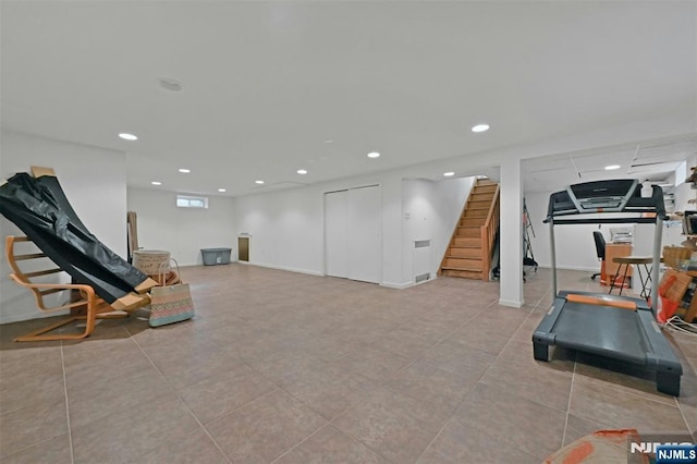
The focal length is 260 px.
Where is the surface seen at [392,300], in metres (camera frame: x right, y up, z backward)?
(0.74, -1.14, -4.39)

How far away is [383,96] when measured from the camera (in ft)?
8.04

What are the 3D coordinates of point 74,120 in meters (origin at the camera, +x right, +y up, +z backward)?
(-3.10, 1.26, -2.96)

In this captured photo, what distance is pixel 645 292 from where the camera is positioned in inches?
174

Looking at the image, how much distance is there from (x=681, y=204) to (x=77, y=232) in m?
8.86

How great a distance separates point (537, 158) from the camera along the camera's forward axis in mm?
3742

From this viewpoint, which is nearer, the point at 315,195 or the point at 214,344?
the point at 214,344

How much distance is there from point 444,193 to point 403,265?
8.12 ft

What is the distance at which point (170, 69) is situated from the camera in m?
2.02

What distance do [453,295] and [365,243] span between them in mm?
2180

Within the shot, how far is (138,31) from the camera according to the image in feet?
5.34

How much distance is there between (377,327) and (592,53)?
3070 mm

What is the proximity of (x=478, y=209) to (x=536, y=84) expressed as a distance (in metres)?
5.77

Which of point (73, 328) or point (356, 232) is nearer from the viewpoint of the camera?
point (73, 328)

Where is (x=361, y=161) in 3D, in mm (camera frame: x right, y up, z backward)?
(231, 1296, -4824)

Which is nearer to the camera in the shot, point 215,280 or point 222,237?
point 215,280

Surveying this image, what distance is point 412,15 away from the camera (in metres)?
1.52

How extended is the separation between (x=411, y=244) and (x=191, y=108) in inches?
170

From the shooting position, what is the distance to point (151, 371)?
2.16 meters

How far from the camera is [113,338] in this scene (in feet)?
9.49

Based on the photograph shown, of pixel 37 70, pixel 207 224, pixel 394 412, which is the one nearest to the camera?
pixel 394 412

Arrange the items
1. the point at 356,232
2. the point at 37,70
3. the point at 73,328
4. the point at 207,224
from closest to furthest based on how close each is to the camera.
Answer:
the point at 37,70 → the point at 73,328 → the point at 356,232 → the point at 207,224

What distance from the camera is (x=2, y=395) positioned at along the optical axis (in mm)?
1851
